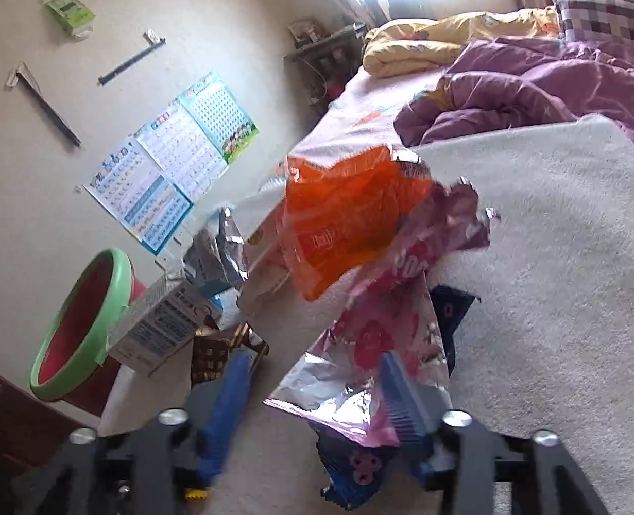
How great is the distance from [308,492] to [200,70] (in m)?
2.21

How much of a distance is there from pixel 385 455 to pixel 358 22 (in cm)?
290.6

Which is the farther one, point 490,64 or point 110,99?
point 110,99

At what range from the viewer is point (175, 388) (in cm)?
23.4

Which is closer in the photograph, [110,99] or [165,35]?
[110,99]

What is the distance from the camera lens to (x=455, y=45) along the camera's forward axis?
1.23 metres

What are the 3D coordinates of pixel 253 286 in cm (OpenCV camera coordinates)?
(-4.8, 2.1, 23.5)

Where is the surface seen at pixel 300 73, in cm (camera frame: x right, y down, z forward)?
(-13.9, -165.3, 249.5)

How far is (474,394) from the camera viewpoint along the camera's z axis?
0.13 meters

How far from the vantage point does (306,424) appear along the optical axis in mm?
166

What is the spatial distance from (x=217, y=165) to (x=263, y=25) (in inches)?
55.63

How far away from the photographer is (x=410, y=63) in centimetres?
134.5

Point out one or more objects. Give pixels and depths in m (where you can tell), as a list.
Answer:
- yellow quilt (441, 40): 1.298 m
- dark blue wrapper (357, 473): 0.109 m
- purple quilt (569, 86)
- orange bag (338, 226): 0.209 m
- pink foil wrapper (363, 365): 0.135 m

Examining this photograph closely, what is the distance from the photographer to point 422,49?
1286 mm

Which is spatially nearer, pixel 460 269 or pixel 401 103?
pixel 460 269

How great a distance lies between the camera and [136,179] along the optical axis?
4.768ft

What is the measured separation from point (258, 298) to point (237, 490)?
0.470 feet

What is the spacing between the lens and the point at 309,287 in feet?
0.69
